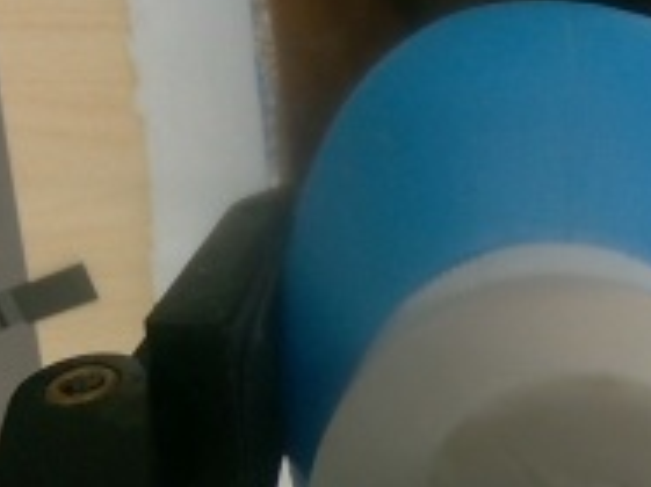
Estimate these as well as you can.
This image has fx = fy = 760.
Is there a wide white screw cap in this image? -> Yep
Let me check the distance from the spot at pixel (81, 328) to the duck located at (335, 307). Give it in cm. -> Not in this picture
Depth estimate for the spot at pixel (248, 366), please. Give it in cm. -> Approximately 8.0 cm
Along the viewing direction, how far away is the spot at pixel (99, 255), in cm? -> Approximately 39.3 cm
